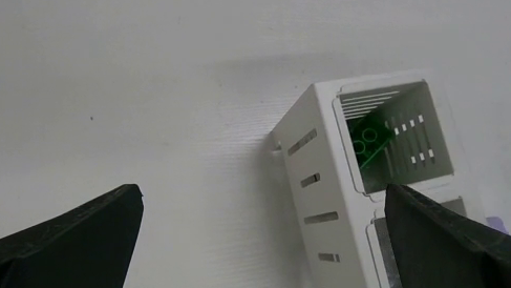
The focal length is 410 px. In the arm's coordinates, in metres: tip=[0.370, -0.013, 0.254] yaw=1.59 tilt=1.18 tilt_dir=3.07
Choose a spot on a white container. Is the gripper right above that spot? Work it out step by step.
White container: pixel (340, 202)
Spot straight below the gripper: (213, 236)
Offset right in the picture ≈ 0.077 m
Offset up in the picture ≈ 0.017 m
Picture right, in the arm's axes = (cos(yaw), sin(yaw)) = (cos(1.59), sin(1.59)) = (-0.019, 1.000)
Picture up, in the arm's axes = (-sin(yaw), cos(yaw)) = (-1.000, -0.019)
Move = offset right * picture right + offset up * picture up = 0.077 * (-0.019, 1.000) + 0.017 * (-1.000, -0.019) = (-0.018, 0.077) m
Target = tip + move = (0.370, -0.013) + (-0.018, 0.077) = (0.352, 0.064) m
Length of the move = sqrt((-0.018)^2 + 0.077^2) = 0.079 m
Lined up (within 0.02 m)? 0.079 >= 0.02, so no
